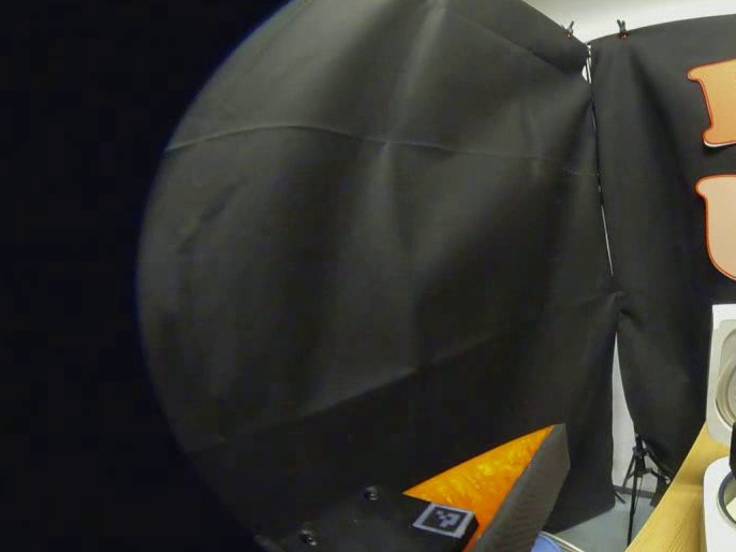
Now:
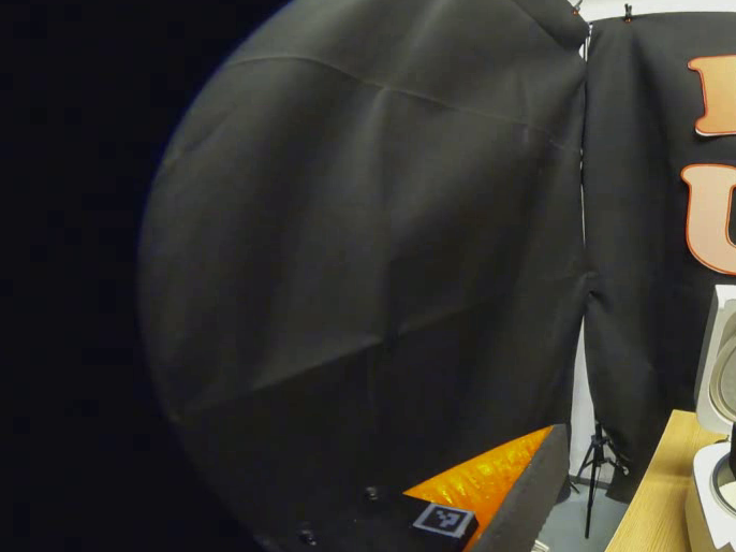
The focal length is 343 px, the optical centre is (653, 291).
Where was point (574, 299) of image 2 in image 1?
[604, 318]
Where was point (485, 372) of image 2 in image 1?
[519, 391]
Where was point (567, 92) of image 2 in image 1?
[574, 118]
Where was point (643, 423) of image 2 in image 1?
[680, 434]
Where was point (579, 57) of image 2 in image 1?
[583, 79]
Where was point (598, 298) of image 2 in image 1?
[629, 316]
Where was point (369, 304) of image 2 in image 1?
[402, 338]
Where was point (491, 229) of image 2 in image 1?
[513, 260]
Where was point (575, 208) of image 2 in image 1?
[598, 230]
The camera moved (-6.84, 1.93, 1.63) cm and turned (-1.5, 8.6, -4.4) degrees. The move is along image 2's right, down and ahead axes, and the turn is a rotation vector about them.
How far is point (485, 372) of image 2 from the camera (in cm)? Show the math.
Match in image 1: (519, 391)
Lens distortion: too large to triangulate
Depth: about 61.1 cm
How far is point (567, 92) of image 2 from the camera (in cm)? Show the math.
Match in image 1: (574, 118)
Lens distortion: too large to triangulate
Depth: about 79.0 cm
